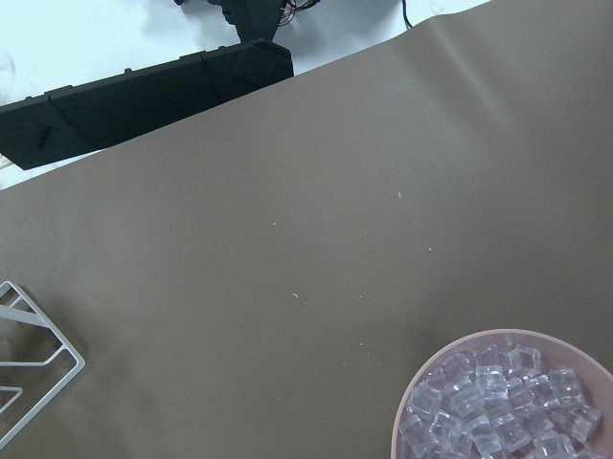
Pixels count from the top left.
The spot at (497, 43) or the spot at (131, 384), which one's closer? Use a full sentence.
Depth-wise, of the spot at (131, 384) and the spot at (497, 43), the nearer is the spot at (131, 384).

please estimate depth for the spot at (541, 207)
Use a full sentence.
From where the picture was taken, the spot at (541, 207) is about 49.8cm away.

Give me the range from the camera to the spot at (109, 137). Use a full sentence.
From the lens, the spot at (109, 137) is about 59.9cm away.

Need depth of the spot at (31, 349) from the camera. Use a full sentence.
Seen from the camera, the spot at (31, 349) lies at a depth of 46.9cm.

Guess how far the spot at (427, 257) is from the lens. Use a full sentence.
The distance from the camera to the spot at (427, 257) is 48.4cm.

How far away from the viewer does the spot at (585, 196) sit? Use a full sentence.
The camera sees the spot at (585, 196) at a depth of 49.9cm.

